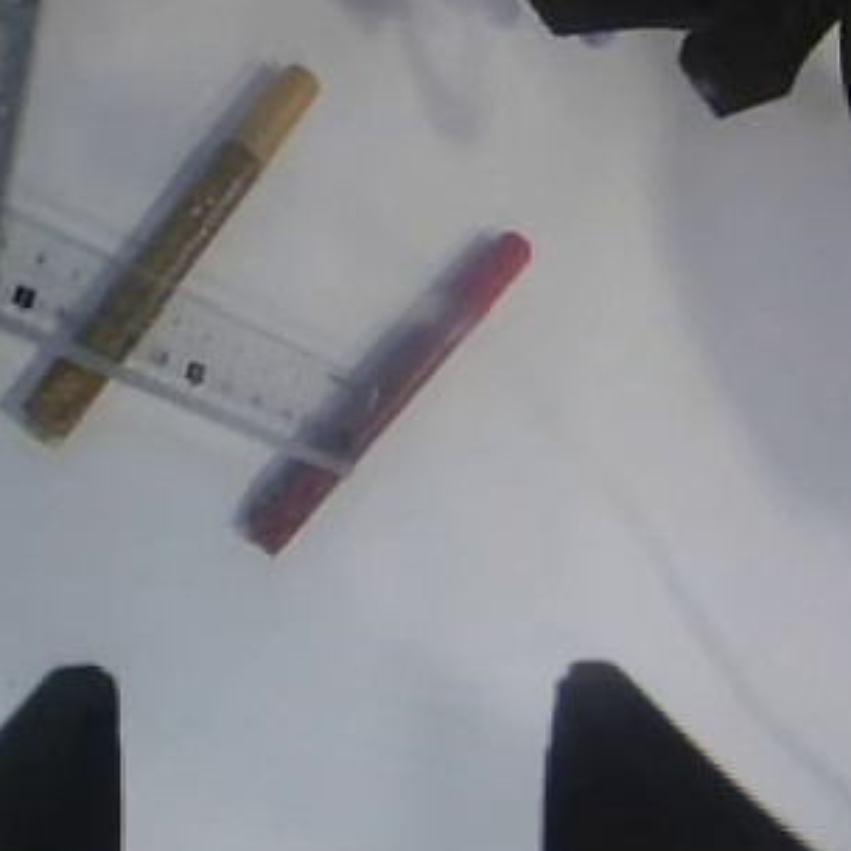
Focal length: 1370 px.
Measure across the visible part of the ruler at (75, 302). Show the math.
True size ≈ 3.0 cm
Opposite edges: (53, 352), (99, 250)
Size in pixels = √((99 - 53)² + (352 - 250)²) = 112 px
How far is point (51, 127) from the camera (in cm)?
36.4
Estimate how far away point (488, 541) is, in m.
0.43
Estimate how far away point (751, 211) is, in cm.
49.4
